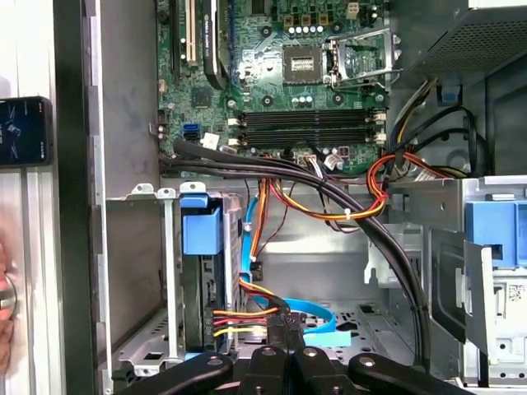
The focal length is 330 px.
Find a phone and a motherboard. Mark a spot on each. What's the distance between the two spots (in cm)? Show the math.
Phone: pixel (26, 117), depth ≈ 37.4 cm
Motherboard: pixel (278, 78), depth ≈ 35.1 cm
Offset in the image plane ≈ 29.4 cm
Depth offset = 37.4 − 35.1 = 2.3 cm
Straight-line distance = √(offset in the image plane² + depth offset²) = √(29.4² + 2.3²) = 29.5 cm
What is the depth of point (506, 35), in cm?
23.7
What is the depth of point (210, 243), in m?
0.215
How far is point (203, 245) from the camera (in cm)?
21.5
